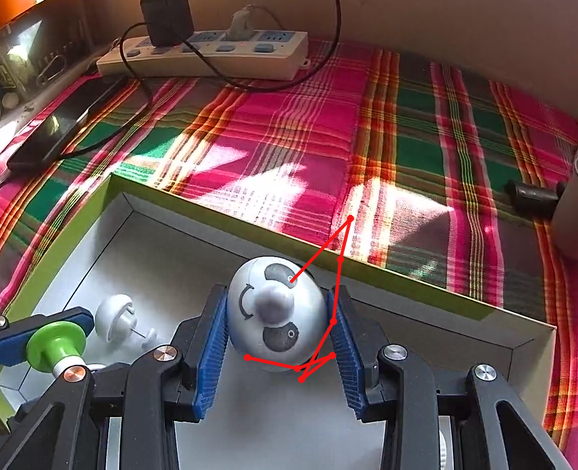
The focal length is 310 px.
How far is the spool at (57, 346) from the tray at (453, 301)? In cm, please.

16.7 cm

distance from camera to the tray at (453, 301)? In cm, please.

11.2 cm

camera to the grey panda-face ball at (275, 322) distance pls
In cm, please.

10.5 cm

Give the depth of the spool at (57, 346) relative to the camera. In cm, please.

9.9 cm

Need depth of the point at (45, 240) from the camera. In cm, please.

17.1 cm

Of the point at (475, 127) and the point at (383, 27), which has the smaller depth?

The point at (475, 127)

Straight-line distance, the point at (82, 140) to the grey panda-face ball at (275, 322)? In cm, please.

25.7 cm

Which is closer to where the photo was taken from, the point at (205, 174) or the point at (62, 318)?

The point at (62, 318)

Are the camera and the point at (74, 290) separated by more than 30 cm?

Nope

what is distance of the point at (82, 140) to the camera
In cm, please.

23.4 cm

